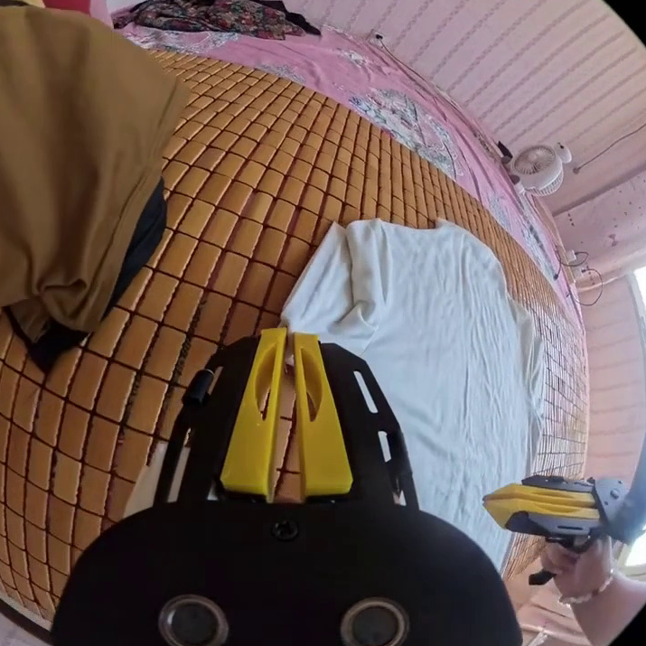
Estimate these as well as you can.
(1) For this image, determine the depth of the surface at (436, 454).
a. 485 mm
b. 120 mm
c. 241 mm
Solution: c
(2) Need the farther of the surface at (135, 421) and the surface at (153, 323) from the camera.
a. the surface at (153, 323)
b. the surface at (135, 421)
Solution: a
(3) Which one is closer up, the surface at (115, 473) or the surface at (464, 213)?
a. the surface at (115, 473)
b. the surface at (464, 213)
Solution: a
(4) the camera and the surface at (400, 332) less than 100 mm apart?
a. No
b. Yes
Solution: a
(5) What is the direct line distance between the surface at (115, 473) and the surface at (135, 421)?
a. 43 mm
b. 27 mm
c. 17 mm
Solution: a
